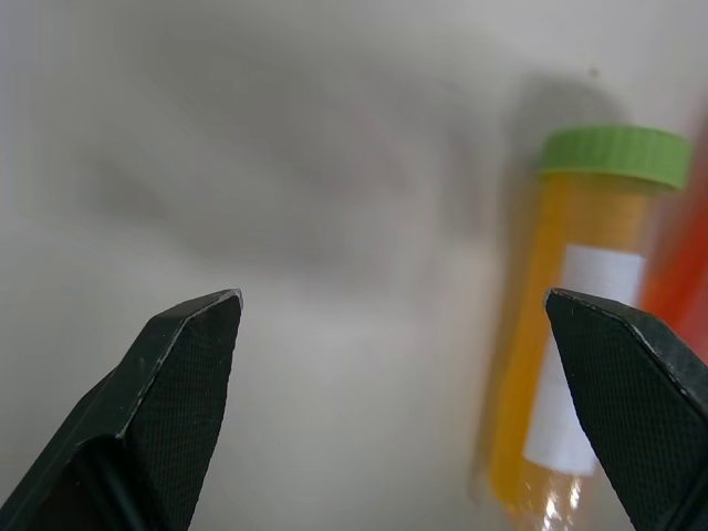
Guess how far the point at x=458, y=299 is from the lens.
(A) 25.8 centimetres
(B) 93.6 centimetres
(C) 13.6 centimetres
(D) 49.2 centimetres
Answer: (C)
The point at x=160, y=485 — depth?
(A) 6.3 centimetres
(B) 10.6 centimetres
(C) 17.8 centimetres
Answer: (A)
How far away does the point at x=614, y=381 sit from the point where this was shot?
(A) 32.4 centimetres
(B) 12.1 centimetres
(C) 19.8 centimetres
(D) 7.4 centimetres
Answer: (D)
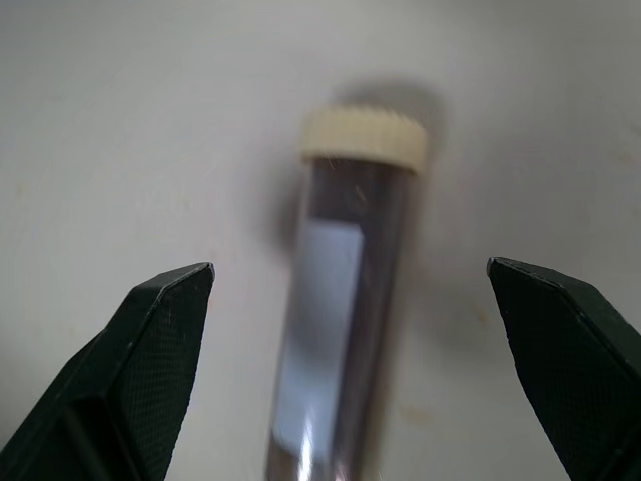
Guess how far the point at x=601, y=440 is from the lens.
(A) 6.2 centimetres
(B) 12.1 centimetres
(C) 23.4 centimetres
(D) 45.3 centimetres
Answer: (A)
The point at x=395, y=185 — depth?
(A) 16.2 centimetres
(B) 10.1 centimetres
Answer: (B)
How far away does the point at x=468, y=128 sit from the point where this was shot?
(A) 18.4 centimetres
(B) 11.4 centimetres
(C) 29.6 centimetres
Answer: (B)
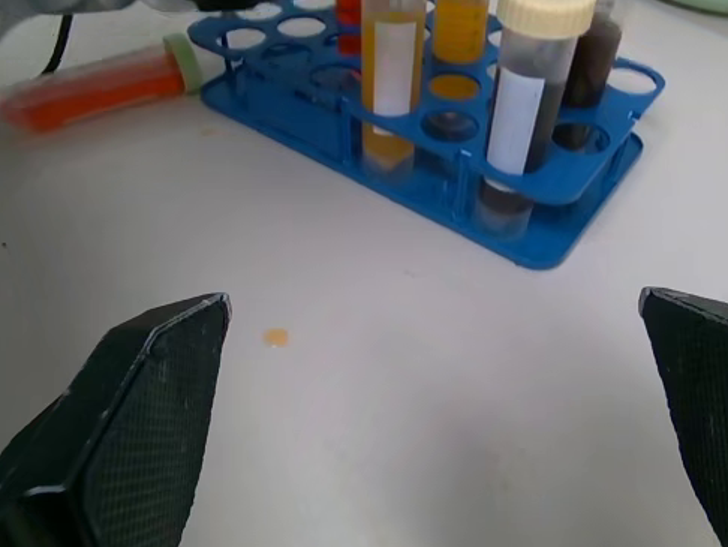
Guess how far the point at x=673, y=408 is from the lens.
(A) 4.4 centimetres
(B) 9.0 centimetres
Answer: (B)
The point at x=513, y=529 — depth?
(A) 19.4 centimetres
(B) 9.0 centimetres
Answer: (A)
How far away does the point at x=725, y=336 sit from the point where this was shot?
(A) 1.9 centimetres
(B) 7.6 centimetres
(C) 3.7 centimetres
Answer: (B)
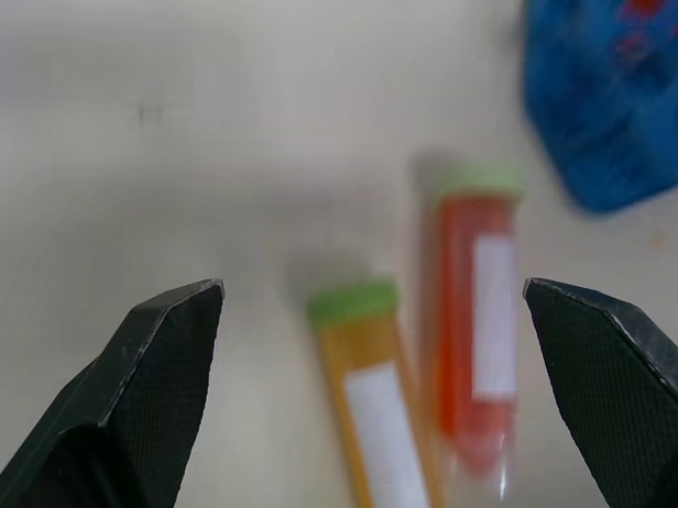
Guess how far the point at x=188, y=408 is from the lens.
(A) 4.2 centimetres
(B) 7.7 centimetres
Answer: (B)
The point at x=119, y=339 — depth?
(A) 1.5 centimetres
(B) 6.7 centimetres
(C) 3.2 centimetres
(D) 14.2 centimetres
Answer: (B)
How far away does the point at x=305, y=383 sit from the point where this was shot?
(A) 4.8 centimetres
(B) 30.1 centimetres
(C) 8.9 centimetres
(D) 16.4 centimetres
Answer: (D)
